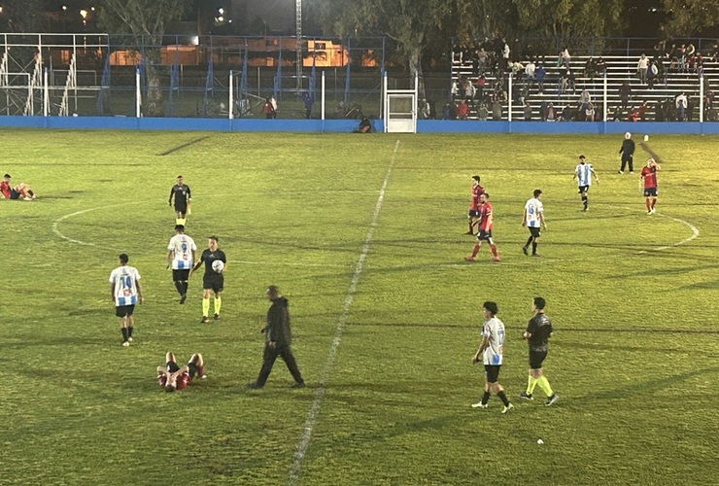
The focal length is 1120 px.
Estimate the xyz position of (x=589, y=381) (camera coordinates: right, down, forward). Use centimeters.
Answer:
(365, 220, 1783)

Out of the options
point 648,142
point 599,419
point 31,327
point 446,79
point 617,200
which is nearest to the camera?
point 599,419

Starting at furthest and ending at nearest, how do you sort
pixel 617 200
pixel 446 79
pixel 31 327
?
pixel 446 79 → pixel 617 200 → pixel 31 327

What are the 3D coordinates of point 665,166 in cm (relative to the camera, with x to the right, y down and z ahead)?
(1380, -344, 5066)

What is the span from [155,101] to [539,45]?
26.7 m

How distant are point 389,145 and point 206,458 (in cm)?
4569

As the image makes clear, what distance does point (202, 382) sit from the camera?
17578 mm

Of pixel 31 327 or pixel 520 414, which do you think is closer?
pixel 520 414

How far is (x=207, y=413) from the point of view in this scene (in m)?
16.0

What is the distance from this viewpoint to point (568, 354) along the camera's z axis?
19531 mm

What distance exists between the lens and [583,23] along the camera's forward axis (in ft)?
258

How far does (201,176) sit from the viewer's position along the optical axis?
46.8 metres

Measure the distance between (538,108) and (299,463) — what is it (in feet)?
187

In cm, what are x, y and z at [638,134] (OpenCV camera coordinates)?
(1611, -625, 6469)

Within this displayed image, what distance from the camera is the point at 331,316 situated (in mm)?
22047

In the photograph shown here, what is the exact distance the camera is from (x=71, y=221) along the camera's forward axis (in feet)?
115

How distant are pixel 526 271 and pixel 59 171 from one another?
1073 inches

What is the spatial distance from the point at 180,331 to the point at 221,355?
1.83 meters

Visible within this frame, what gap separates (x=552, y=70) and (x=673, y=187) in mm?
29548

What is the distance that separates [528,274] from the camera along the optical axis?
26.6m

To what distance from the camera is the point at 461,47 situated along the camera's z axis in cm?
7469

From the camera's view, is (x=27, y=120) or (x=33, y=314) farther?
(x=27, y=120)

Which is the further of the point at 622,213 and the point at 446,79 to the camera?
the point at 446,79
